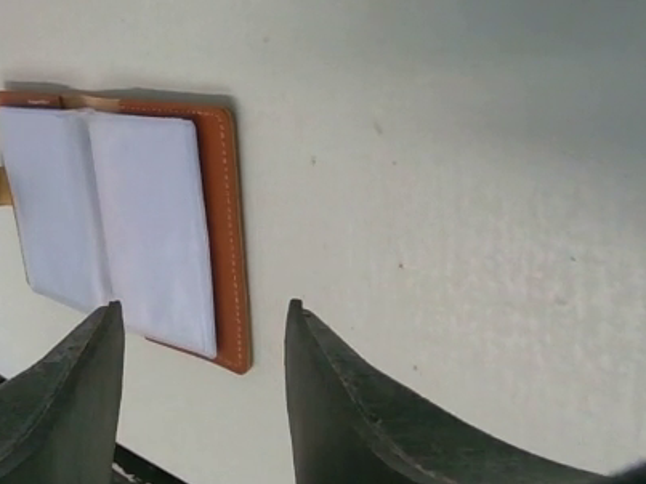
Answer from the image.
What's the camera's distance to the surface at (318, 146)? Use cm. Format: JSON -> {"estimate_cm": 21.9}
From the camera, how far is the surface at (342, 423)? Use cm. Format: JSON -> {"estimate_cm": 8.9}
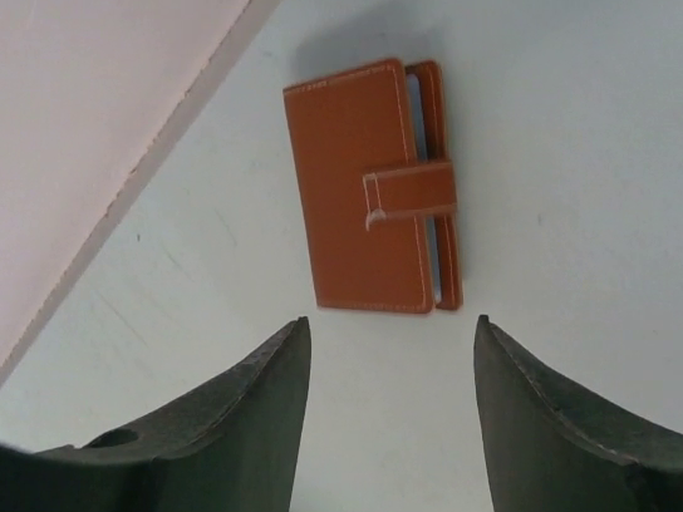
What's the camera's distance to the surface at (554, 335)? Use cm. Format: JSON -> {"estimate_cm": 21.7}
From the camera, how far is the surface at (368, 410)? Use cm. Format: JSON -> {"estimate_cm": 28.5}
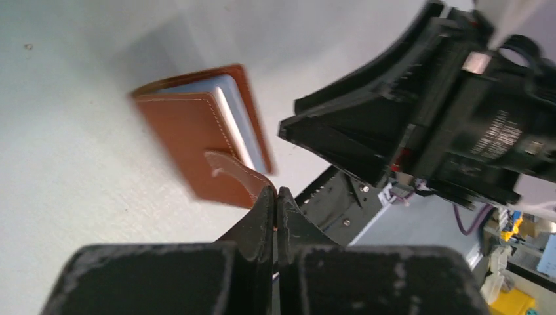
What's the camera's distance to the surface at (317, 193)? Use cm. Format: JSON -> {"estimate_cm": 35.7}
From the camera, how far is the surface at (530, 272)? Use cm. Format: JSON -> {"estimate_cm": 314.8}
